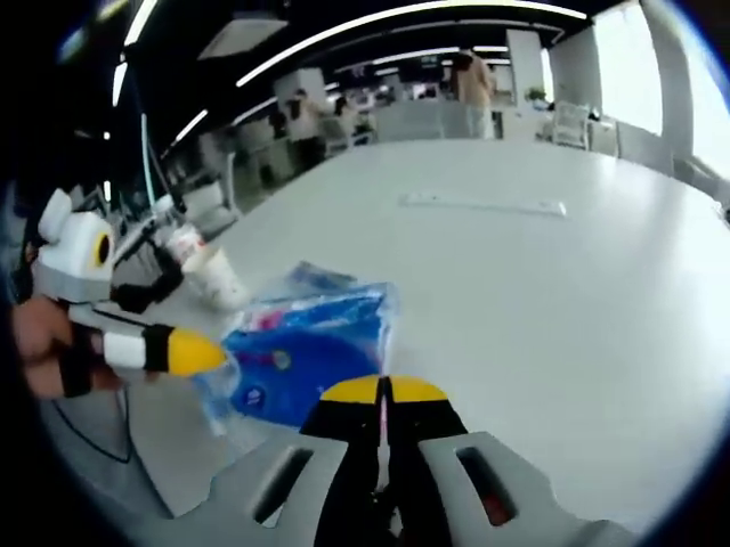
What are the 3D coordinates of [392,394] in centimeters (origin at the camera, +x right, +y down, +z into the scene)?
(0.7, 5.0, 8.6)

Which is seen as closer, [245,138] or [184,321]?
[184,321]

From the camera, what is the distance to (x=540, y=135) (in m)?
2.13

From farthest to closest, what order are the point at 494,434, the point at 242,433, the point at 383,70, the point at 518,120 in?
the point at 383,70
the point at 518,120
the point at 242,433
the point at 494,434

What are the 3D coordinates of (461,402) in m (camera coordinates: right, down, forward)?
(0.063, 0.100, 0.151)

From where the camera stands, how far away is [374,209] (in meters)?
0.43

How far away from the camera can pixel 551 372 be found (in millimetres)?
143

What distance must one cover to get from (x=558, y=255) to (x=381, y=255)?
231mm

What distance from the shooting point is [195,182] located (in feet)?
10.84

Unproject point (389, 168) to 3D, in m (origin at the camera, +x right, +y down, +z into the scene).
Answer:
(0.038, -0.269, 0.615)

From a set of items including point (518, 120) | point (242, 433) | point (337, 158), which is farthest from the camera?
point (518, 120)

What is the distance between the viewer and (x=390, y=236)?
0.34 meters

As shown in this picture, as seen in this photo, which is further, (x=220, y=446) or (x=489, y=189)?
(x=489, y=189)

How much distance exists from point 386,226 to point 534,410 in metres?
0.31

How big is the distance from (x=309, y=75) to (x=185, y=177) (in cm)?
265.8

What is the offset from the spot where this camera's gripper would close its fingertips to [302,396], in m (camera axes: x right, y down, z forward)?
(-0.058, 0.027, 0.007)

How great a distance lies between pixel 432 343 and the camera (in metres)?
0.20

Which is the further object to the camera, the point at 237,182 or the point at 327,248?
the point at 237,182

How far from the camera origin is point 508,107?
2.07m

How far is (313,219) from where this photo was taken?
45.4 cm

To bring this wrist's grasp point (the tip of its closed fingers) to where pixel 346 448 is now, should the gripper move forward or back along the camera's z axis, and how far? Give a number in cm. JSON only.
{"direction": "back", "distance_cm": 7.5}

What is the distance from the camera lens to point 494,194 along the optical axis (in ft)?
1.26

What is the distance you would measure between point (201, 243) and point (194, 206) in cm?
175.6

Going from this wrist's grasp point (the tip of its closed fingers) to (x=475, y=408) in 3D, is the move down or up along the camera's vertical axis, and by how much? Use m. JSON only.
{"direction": "down", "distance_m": 0.047}

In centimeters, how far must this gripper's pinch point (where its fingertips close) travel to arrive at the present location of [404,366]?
6.6

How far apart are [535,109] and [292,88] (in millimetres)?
3650

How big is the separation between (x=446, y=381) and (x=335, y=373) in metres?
0.09
